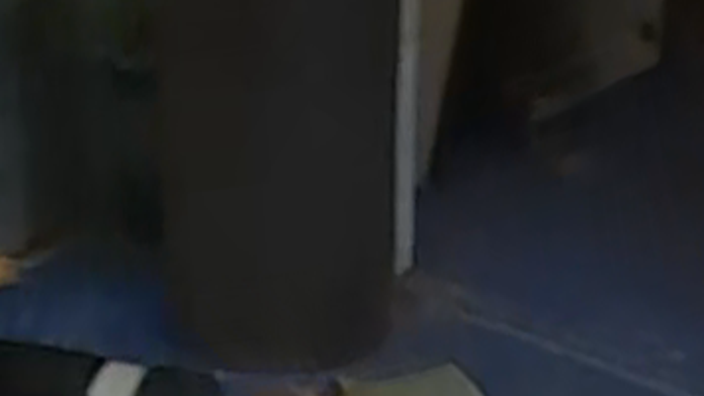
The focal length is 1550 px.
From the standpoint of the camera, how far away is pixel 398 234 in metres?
2.625

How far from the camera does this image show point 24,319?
2595 mm

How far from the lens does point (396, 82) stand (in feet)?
8.195

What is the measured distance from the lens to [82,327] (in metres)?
2.644
